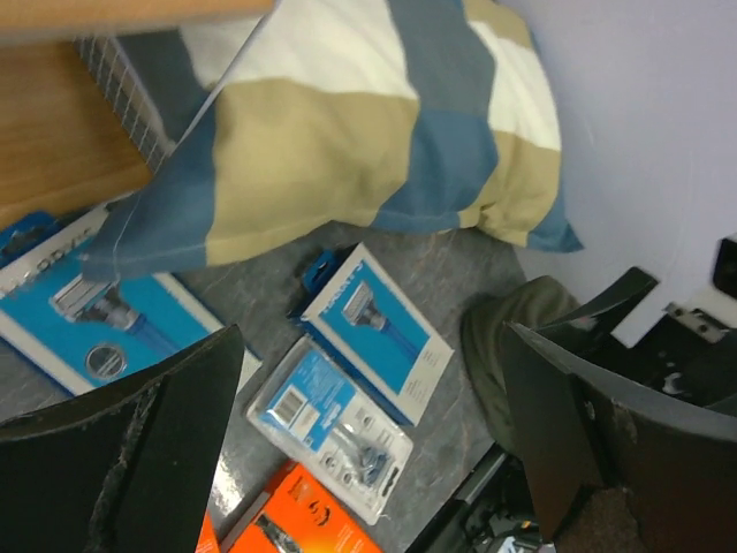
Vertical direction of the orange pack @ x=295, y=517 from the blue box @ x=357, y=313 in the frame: down
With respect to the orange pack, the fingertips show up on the right side of the frame.
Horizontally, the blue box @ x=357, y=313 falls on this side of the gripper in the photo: left
